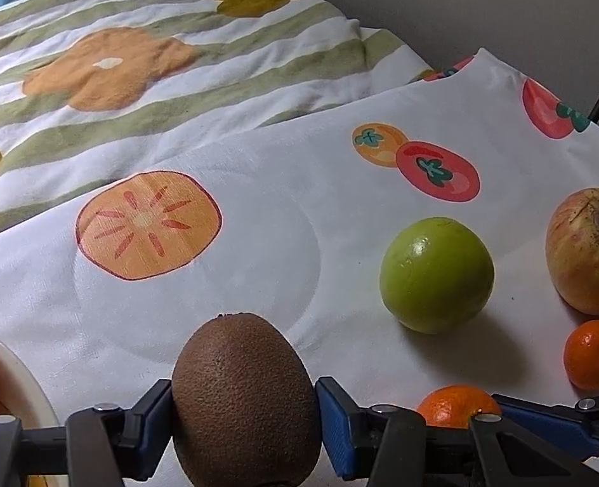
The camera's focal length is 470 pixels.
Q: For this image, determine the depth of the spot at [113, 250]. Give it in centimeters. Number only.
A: 24.4
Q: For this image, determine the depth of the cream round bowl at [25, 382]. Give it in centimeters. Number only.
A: 15.4
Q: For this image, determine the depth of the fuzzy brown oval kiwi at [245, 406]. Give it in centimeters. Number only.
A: 12.5
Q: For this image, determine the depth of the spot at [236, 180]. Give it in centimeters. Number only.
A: 28.9
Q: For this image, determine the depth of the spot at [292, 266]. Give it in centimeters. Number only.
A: 25.0
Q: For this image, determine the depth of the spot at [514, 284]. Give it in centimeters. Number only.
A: 26.0
